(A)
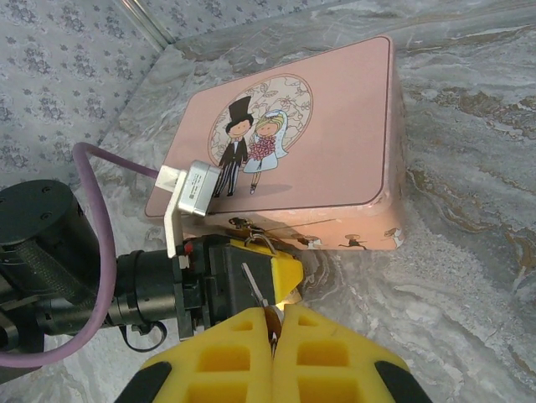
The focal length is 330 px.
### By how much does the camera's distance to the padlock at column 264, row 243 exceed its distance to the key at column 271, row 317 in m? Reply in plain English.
The distance from the camera to the padlock at column 264, row 243 exceeds that to the key at column 271, row 317 by 0.200 meters.

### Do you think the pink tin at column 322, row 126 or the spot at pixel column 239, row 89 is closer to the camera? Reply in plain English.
From the camera's viewpoint, the closer of the pink tin at column 322, row 126 and the spot at pixel column 239, row 89 is the pink tin at column 322, row 126.

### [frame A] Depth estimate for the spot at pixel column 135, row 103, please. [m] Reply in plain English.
From where the picture was taken, the spot at pixel column 135, row 103 is about 0.690 meters away.

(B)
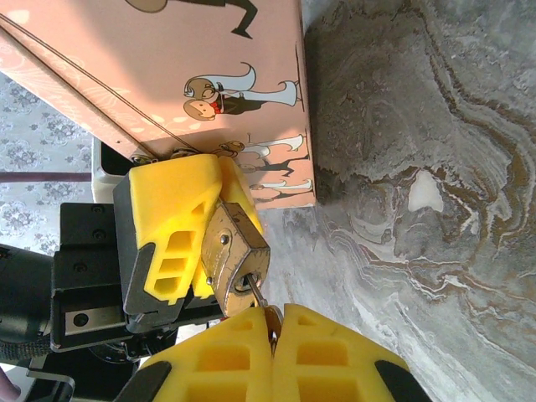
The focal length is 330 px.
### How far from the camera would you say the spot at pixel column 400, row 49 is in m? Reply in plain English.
The depth at the spot at pixel column 400, row 49 is 0.155 meters.

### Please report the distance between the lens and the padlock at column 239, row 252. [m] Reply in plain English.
The padlock at column 239, row 252 lies at roughly 0.104 meters from the camera.

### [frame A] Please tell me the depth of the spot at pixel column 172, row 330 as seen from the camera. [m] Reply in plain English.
The depth at the spot at pixel column 172, row 330 is 0.351 meters.

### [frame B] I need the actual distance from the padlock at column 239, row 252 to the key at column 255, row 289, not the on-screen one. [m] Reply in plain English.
The padlock at column 239, row 252 and the key at column 255, row 289 sit about 0.013 meters from each other.

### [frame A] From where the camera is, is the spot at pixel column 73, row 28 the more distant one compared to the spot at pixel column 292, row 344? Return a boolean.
true

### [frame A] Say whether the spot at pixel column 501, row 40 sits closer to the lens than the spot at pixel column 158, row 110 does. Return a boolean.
true

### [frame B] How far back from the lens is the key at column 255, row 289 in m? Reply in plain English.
The distance between the camera and the key at column 255, row 289 comes out to 0.104 meters.

